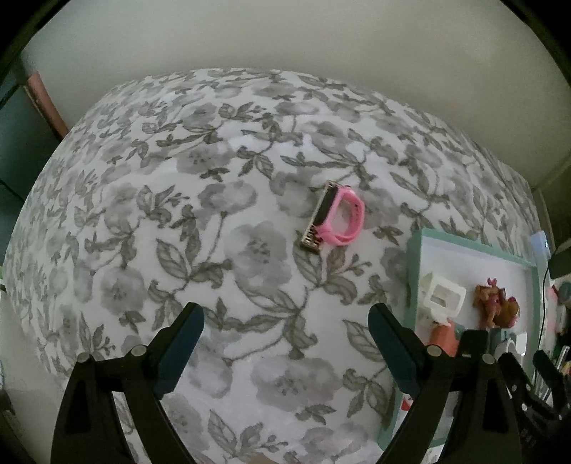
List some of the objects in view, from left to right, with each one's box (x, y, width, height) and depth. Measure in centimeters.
- pink wristwatch: [301, 181, 64, 71], 19.0 cm
- white plastic part: [419, 272, 47, 54], 17.2 cm
- orange plastic object: [428, 319, 31, 38], 16.0 cm

